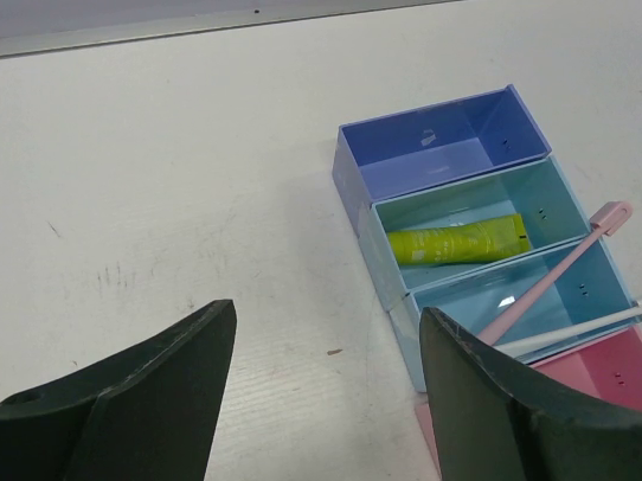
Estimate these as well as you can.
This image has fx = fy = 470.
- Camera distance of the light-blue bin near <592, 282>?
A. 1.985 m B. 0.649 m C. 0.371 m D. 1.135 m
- C
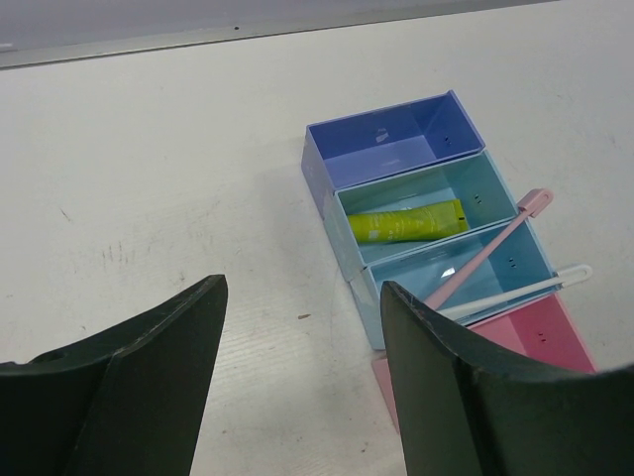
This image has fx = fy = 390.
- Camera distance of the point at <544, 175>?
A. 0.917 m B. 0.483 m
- B
